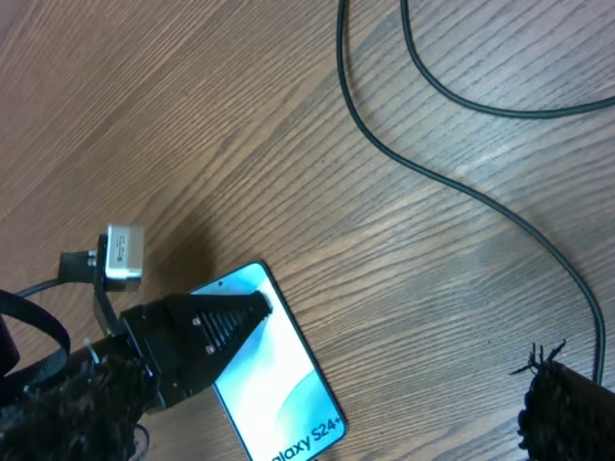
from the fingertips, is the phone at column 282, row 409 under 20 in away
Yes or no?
yes
